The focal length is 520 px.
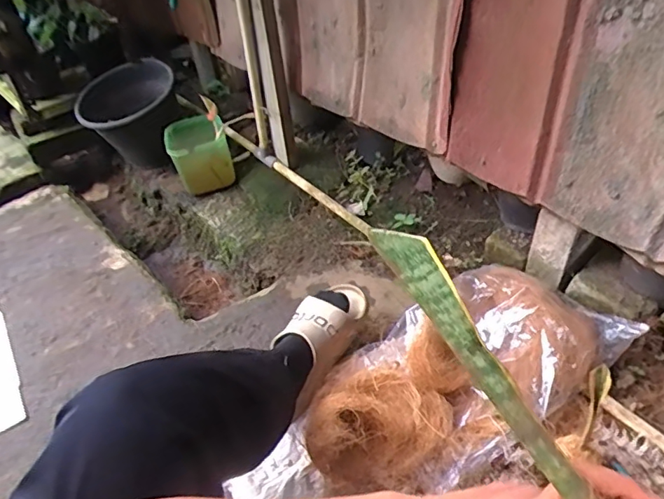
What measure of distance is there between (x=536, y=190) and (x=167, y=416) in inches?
25.73

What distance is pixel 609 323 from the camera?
0.92 m

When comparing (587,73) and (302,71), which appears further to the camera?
(302,71)

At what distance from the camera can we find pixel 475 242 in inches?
47.88

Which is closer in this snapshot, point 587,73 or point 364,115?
point 587,73

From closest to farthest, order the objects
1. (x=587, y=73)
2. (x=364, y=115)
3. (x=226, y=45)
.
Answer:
(x=587, y=73)
(x=364, y=115)
(x=226, y=45)

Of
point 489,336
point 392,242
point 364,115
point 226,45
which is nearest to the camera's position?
point 392,242

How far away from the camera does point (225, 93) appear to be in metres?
1.66

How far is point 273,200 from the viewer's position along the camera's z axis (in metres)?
1.32

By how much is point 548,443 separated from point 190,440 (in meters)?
0.38

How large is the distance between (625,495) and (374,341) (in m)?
0.71

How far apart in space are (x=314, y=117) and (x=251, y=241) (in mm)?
410

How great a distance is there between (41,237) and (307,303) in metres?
0.73

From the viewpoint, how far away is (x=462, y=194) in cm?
133.6

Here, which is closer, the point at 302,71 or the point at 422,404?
the point at 422,404

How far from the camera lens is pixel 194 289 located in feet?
4.42

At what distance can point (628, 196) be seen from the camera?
74.1 centimetres

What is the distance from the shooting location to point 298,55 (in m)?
1.23

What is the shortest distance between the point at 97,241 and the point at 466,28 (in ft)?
3.07

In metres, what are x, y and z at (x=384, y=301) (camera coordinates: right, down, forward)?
(0.109, 0.109, 1.085)

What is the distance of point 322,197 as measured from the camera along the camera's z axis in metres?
1.29

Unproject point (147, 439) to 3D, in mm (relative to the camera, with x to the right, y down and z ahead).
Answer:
(-183, 188, 516)

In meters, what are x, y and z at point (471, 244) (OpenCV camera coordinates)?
(0.324, -0.012, 1.208)
